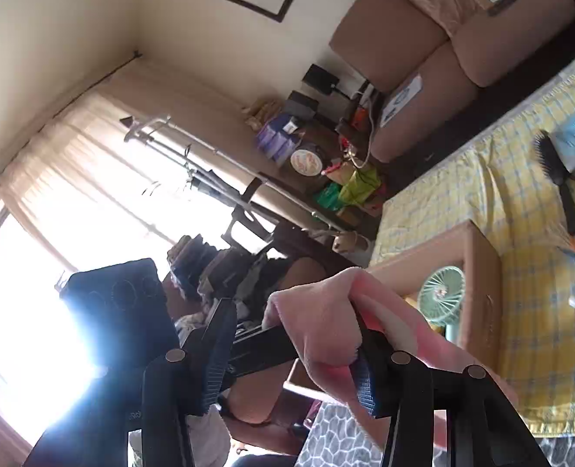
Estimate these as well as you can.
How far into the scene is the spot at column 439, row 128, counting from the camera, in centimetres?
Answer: 90.3 cm
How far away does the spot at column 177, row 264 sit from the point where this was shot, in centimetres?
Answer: 119.3 cm
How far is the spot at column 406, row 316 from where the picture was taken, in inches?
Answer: 4.1 in
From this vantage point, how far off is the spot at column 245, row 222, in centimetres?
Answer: 137.5 cm
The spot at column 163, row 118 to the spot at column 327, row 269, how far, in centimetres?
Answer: 124.2 cm
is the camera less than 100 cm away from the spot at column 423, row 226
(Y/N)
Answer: Y
